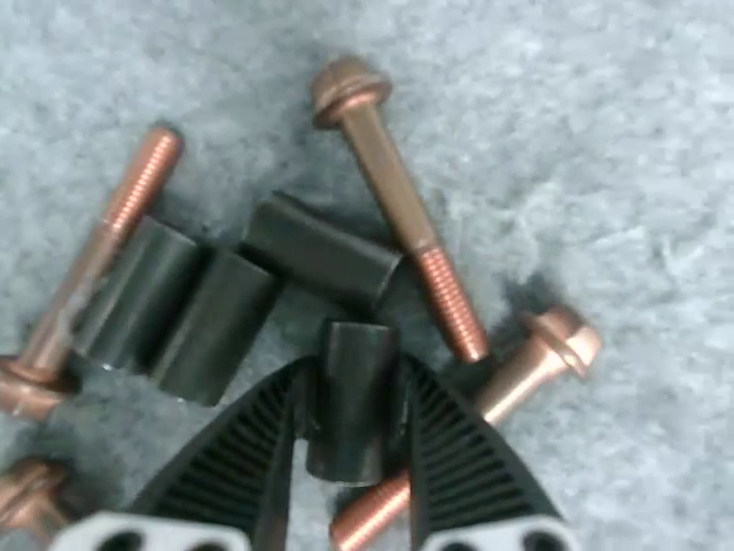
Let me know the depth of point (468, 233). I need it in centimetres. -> 12.4 centimetres
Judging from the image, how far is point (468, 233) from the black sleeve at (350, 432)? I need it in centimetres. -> 5.3 centimetres
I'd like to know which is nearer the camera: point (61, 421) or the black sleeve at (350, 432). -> the black sleeve at (350, 432)
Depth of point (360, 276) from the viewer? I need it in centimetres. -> 11.0 centimetres
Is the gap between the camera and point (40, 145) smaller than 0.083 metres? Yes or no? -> no
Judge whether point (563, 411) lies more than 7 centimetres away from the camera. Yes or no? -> yes
